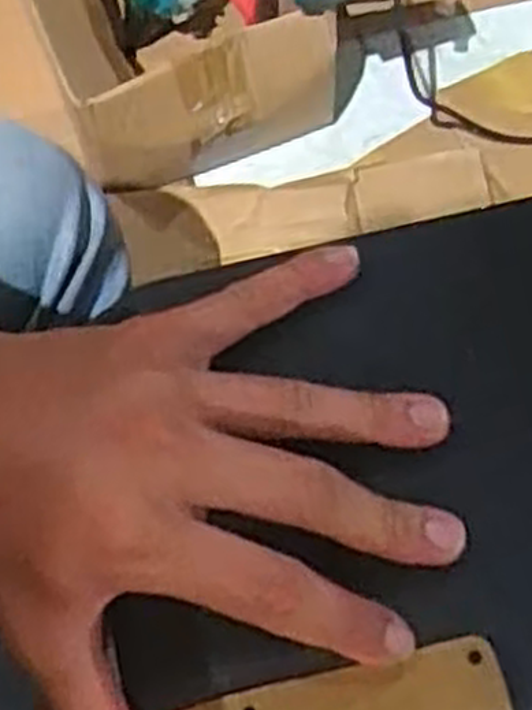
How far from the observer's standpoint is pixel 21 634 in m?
0.334

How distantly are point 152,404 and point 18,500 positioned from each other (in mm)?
49

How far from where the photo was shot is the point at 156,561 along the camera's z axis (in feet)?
0.986

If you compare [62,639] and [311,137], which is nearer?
[62,639]

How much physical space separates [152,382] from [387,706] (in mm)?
117

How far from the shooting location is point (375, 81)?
0.797 meters

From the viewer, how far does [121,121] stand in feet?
2.207

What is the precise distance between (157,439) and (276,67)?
0.434m

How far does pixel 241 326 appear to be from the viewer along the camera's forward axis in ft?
1.157

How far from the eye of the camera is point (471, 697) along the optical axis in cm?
33.1

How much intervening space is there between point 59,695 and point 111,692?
0.052ft

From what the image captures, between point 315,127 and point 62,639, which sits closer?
point 62,639

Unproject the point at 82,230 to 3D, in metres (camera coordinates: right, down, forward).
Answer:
(-0.086, -0.059, 0.497)

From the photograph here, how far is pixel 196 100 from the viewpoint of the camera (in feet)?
2.236

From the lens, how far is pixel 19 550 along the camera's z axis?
1.053 ft

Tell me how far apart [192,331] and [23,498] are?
7.3 cm

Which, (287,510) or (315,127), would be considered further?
(315,127)

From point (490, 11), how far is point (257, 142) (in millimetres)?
225

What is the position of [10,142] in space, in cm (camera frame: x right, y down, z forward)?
(-11.7, -9.6, 47.6)

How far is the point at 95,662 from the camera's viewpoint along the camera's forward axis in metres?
0.335

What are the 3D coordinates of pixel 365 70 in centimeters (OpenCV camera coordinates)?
(7.6, -21.7, 80.0)
